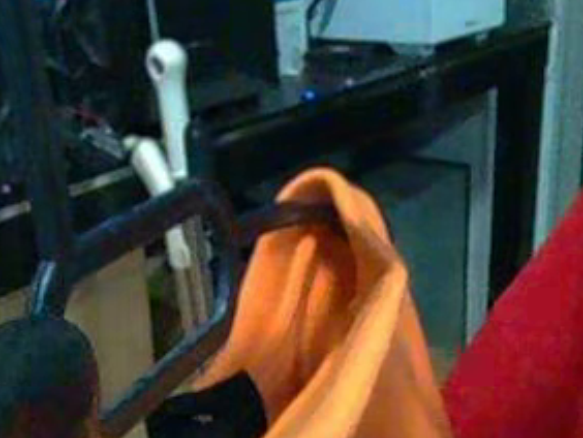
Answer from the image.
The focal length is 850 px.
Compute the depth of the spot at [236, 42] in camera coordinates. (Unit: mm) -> Close to 906 mm.
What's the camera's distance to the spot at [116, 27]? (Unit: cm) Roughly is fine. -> Depth: 81 cm.
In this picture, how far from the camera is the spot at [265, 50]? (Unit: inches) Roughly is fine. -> The depth is 37 in.
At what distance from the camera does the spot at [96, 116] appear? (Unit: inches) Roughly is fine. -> 32 in.
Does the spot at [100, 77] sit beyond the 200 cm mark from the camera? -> no
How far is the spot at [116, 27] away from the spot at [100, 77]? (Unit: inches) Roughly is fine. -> They're about 2 in apart.
